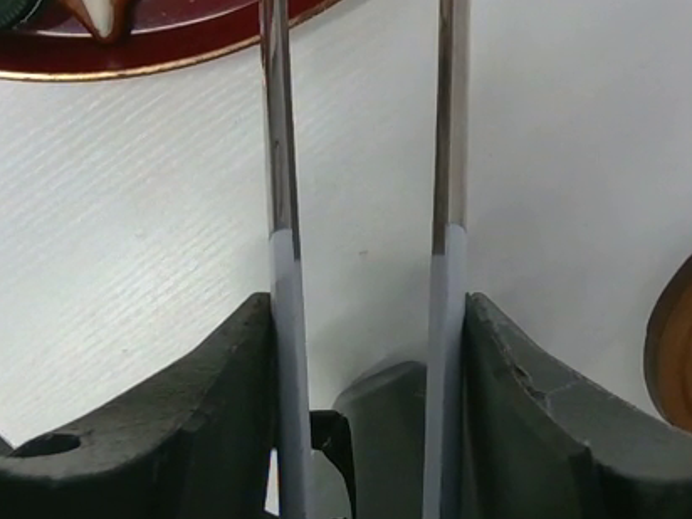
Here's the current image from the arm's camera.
Prompt: Estimate the distance between the camera and the spot at pixel (103, 449).
Response: 73 mm

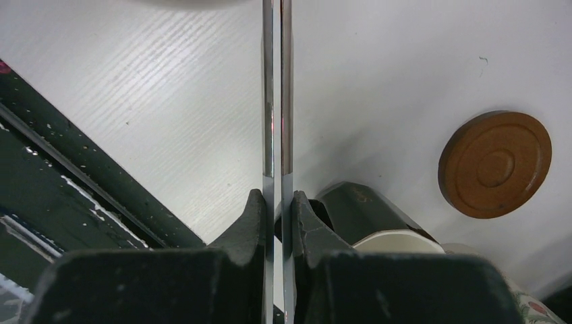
Prompt: Estimate the distance between the camera and the spot at pixel (450, 212).
Response: 303 mm

